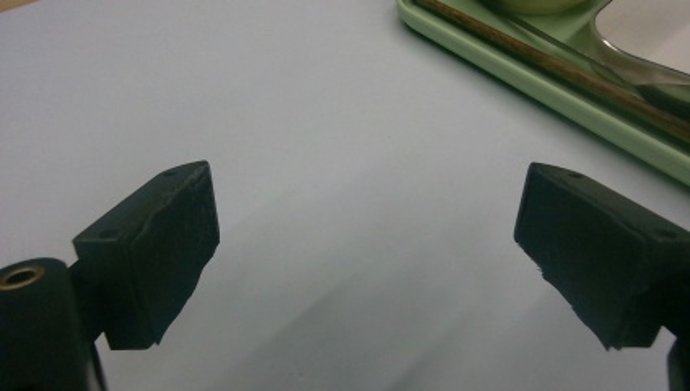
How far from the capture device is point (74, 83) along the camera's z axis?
215mm

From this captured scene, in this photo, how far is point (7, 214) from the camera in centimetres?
16.0

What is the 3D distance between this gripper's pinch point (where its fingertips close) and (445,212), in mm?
51

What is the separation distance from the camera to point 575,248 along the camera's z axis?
7.6 centimetres

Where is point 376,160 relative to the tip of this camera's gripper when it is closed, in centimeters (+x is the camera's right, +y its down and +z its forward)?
(1.0, -1.1, 5.4)

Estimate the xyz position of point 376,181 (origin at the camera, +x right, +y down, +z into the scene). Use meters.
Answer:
(0.014, -0.006, 0.154)

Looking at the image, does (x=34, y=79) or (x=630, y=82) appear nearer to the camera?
(x=630, y=82)

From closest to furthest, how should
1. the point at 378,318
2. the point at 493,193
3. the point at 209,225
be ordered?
the point at 209,225 → the point at 378,318 → the point at 493,193

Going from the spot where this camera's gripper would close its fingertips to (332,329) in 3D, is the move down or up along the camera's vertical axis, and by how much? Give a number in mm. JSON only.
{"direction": "down", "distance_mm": 50}

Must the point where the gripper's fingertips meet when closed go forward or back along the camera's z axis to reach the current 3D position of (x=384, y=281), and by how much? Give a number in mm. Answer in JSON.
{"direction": "forward", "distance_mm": 20}

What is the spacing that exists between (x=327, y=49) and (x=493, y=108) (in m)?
0.104

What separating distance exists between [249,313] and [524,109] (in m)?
0.156

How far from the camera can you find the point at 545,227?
85 mm

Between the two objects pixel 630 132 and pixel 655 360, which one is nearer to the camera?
pixel 655 360

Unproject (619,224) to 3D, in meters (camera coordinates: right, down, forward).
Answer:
(0.052, 0.005, 0.066)

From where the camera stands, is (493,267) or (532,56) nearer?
(493,267)

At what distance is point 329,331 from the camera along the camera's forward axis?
0.390 feet

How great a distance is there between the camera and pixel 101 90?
20.9 cm

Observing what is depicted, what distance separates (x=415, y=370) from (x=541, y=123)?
0.420 feet

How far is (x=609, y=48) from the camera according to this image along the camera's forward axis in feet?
0.628

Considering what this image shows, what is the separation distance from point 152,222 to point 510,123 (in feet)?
0.523

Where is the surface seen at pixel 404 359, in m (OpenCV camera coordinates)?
(0.019, 0.052, 0.112)

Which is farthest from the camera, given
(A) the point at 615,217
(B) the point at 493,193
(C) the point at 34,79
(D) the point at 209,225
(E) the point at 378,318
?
(C) the point at 34,79

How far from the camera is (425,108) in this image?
17.9cm

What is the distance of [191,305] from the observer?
0.419 feet

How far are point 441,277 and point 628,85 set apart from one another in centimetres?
13.1

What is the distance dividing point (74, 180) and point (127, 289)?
0.141 meters
